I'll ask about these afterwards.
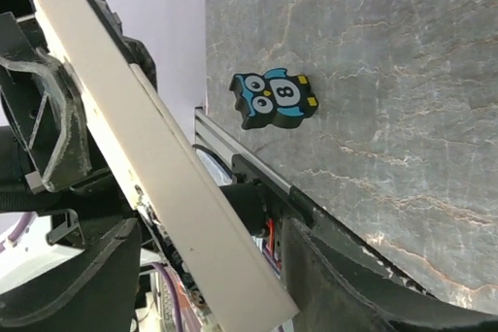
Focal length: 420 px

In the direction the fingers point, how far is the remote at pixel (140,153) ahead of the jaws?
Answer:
About 0.6 centimeters.
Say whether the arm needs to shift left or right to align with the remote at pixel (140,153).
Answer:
Left.
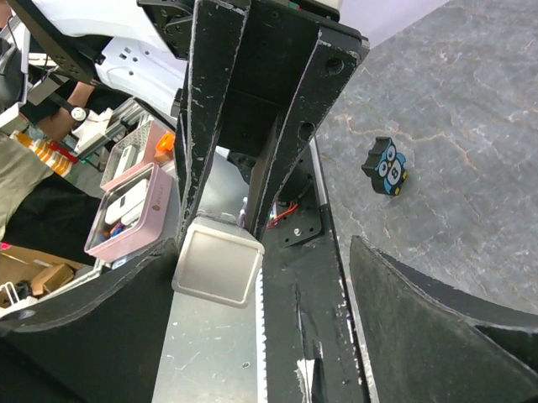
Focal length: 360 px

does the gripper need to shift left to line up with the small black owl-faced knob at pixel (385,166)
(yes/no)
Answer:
No.
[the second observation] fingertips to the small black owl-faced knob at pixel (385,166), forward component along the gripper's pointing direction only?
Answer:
About 22.3 centimeters.
